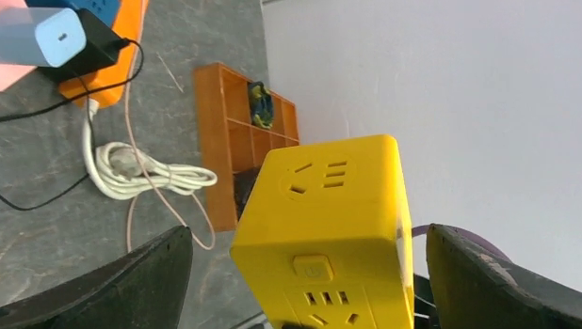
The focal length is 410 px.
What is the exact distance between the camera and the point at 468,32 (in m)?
0.852

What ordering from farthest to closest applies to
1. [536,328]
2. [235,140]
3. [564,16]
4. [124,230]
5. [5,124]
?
1. [564,16]
2. [235,140]
3. [124,230]
4. [5,124]
5. [536,328]

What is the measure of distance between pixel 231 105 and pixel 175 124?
0.142m

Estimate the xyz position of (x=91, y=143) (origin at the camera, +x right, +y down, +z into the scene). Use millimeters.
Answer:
(-192, -20, 405)

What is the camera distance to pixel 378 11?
924 millimetres

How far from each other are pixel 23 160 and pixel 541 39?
894 millimetres

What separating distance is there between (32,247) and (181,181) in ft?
0.639

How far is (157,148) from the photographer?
548 mm

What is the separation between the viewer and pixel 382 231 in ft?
0.418

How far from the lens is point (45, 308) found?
76 millimetres

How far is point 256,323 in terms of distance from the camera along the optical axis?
723mm

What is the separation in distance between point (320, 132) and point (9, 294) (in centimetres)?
69.8

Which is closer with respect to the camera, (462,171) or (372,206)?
(372,206)

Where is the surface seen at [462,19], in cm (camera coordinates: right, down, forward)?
(36.8, -31.0, 85.8)

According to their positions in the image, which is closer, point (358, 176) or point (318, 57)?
point (358, 176)

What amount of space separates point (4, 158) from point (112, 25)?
16.3 centimetres

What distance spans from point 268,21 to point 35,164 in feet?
2.448

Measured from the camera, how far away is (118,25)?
1.397 feet

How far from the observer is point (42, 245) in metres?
0.377

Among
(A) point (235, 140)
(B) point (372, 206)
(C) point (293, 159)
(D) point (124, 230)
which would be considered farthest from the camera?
(A) point (235, 140)

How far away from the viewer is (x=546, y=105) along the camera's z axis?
78.6 centimetres

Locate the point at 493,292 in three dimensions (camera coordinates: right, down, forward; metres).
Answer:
(0.046, 0.029, 0.088)

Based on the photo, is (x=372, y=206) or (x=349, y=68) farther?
(x=349, y=68)
